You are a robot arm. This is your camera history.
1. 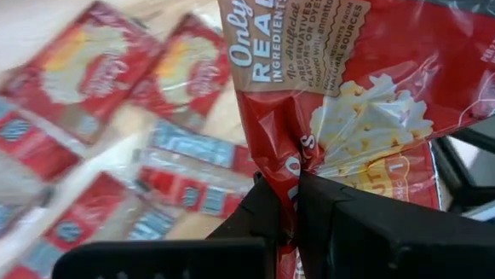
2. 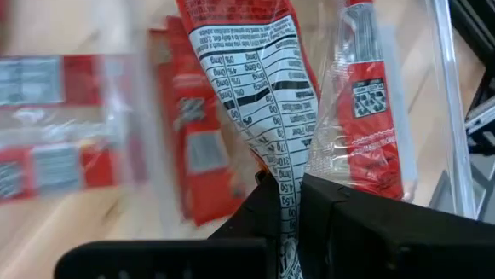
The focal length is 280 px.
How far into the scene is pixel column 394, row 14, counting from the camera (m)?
0.396m
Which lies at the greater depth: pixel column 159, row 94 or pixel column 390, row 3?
pixel column 390, row 3
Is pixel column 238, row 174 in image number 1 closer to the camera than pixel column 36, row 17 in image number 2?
no
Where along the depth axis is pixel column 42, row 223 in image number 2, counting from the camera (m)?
0.220m
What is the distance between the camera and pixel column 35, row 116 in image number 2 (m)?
0.216m
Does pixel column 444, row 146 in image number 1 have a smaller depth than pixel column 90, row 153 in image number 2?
no
